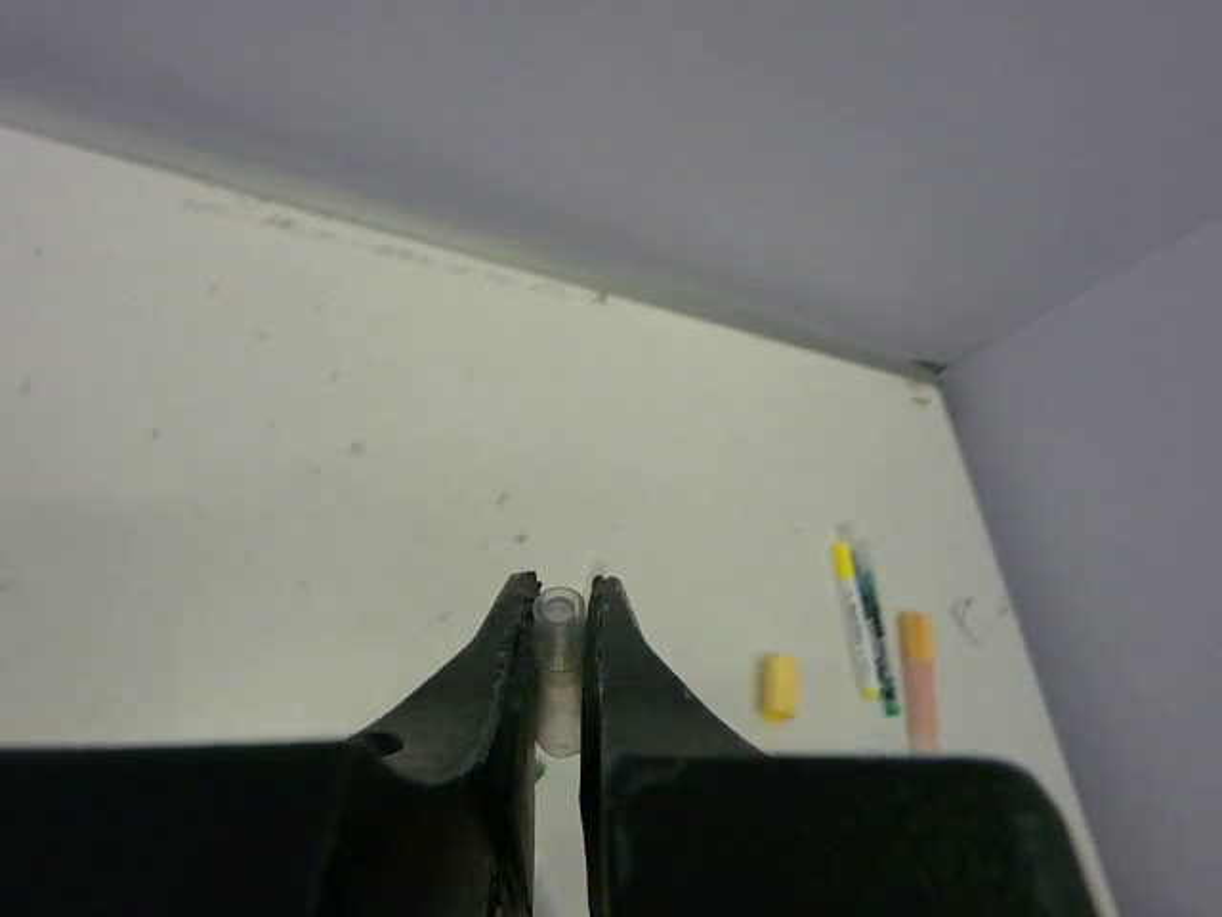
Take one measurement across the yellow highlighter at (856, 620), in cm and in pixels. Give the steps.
Actual size ≈ 12.5 cm
Endpoints: (841, 541), (871, 698)
Size in the image = √((871 − 841)² + (698 − 541)²) = 160 px
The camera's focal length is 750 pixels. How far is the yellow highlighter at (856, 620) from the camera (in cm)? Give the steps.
Depth = focal length × actual size ÷ size in the image = 750 × 12.5 ÷ 160 = 58.6 cm
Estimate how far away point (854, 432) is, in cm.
69.6
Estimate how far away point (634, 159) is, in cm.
50.4
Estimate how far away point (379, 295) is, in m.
0.466
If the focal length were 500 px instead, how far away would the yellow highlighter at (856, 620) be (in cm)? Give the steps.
Depth = focal length × actual size ÷ size in the image = 500 × 12.5 ÷ 160 = 39.1 cm
